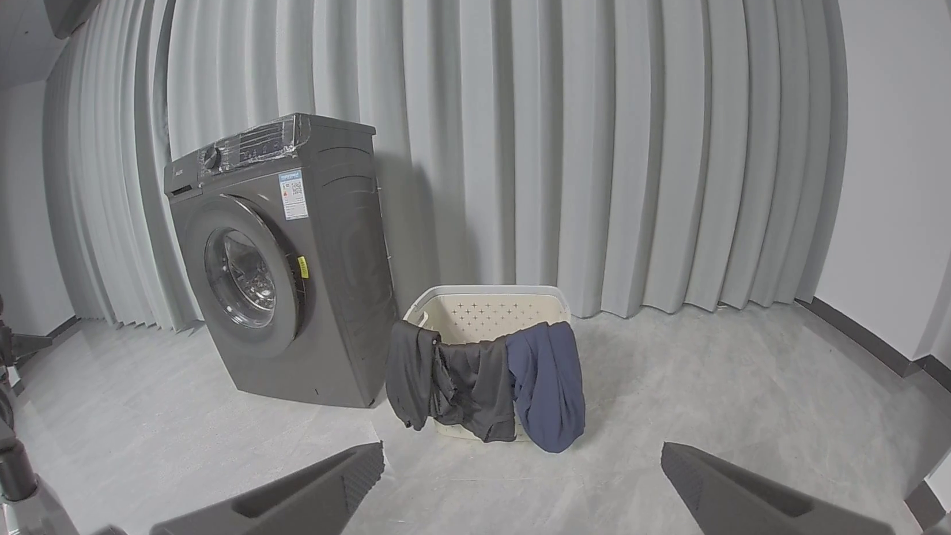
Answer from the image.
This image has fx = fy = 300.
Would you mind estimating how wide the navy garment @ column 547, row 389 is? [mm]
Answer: 150 mm or so.
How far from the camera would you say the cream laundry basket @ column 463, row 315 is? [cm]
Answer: Its depth is about 86.8 cm.
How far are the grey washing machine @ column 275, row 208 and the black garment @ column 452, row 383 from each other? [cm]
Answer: That's roughly 58.9 cm.
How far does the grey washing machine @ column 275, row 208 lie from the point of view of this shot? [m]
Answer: Around 0.581 m.
